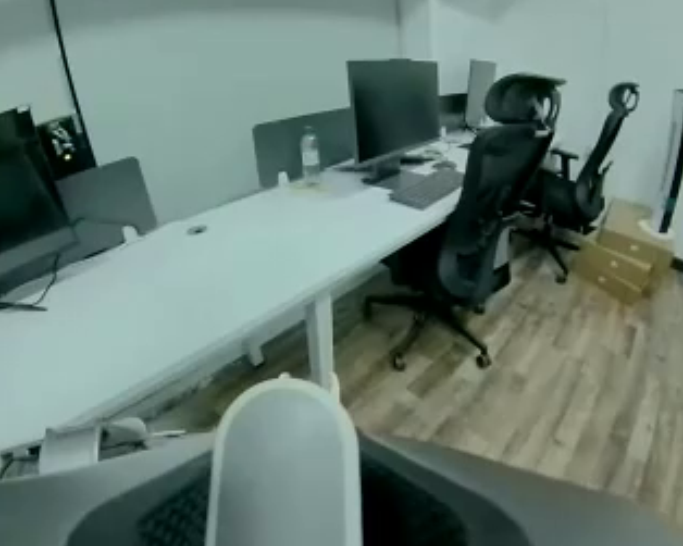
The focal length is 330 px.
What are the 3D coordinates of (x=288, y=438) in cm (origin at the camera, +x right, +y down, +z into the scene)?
(-1.6, 5.1, 9.4)

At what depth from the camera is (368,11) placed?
4.889ft

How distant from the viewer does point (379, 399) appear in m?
1.31

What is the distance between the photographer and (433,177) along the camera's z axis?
1206 mm

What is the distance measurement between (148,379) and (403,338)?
128.7 cm

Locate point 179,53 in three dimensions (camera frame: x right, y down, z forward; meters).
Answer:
(-0.575, -0.811, 0.970)

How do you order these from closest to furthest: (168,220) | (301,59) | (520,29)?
(168,220)
(301,59)
(520,29)

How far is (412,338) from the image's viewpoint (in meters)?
1.49

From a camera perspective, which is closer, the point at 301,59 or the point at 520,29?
the point at 301,59

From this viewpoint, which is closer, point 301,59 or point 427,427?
point 427,427

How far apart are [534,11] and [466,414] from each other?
2.63 m

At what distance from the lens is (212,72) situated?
1085 mm

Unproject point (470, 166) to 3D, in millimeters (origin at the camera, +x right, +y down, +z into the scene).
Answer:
(376, -303, 898)

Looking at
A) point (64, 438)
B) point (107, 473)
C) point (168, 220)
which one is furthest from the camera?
point (168, 220)

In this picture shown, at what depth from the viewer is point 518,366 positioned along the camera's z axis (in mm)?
1405

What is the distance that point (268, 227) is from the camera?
3.076ft

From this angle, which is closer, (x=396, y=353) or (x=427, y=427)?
(x=427, y=427)

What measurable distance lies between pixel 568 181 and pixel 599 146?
51.2 centimetres

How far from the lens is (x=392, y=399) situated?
1.31 meters

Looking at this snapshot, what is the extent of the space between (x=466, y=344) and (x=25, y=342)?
1.66 m

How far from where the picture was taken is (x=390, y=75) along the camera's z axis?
0.98 m

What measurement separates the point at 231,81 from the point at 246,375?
127.5 centimetres
